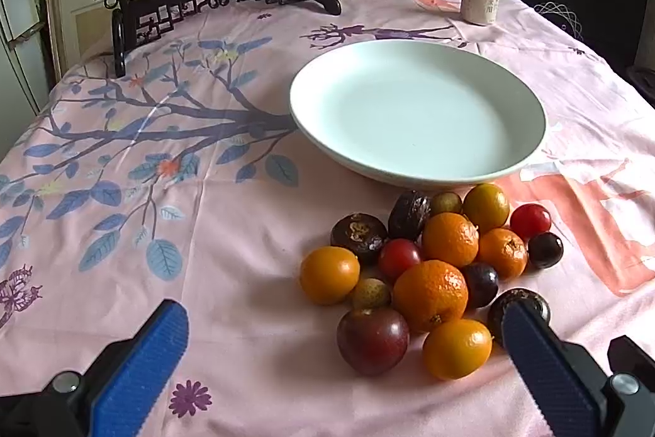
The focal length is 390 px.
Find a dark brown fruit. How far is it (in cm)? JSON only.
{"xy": [358, 233], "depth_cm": 26.2}
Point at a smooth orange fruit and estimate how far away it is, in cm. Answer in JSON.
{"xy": [428, 293], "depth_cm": 21.3}
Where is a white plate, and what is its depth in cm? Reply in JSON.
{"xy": [407, 114], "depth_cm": 38.6}
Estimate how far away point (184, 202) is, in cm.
30.8
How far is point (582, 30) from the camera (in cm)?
124.1
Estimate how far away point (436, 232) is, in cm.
24.7
